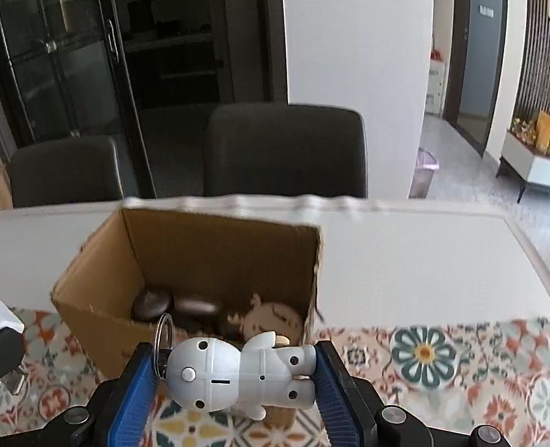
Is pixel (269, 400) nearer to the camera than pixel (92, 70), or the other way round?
pixel (269, 400)
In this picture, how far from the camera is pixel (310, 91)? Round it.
about 53 inches
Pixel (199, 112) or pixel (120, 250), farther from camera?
pixel (199, 112)
